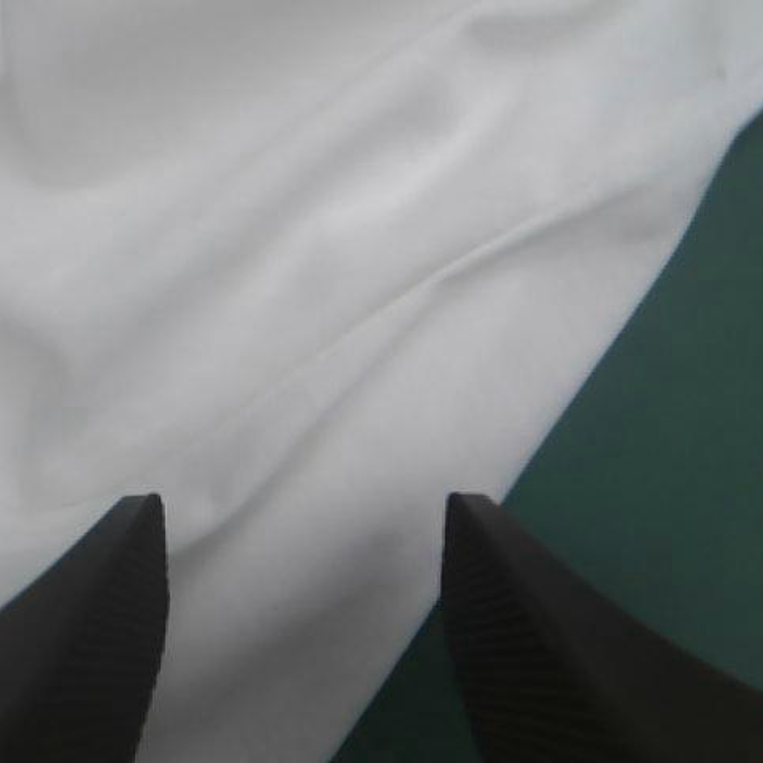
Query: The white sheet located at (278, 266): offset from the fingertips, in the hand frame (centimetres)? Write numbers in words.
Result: Zero centimetres to the left / three centimetres up / seven centimetres forward.
